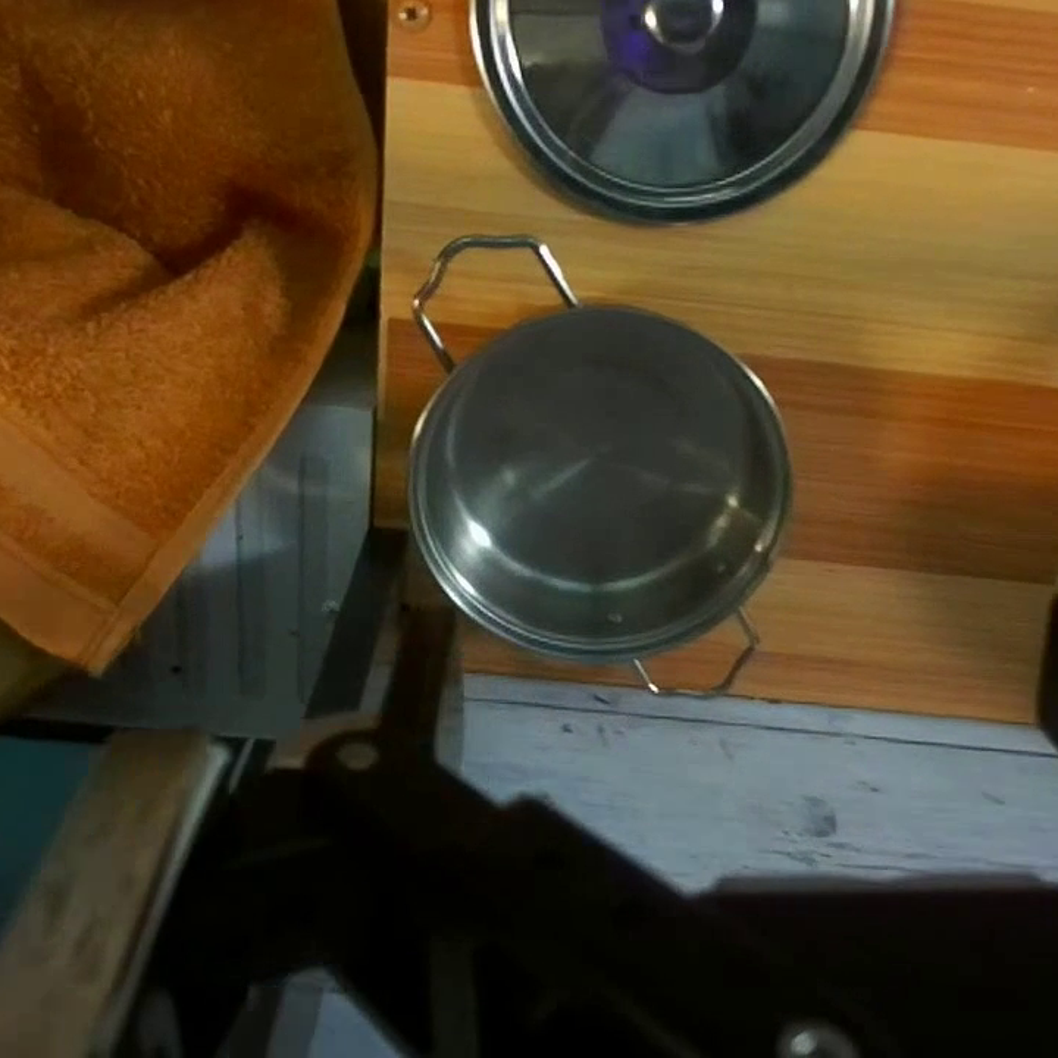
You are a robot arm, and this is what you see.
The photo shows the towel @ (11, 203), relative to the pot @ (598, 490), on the left.
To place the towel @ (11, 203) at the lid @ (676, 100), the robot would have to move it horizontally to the right in the image.
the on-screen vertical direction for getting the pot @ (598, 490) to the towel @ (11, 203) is up
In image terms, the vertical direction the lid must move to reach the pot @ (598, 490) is down.
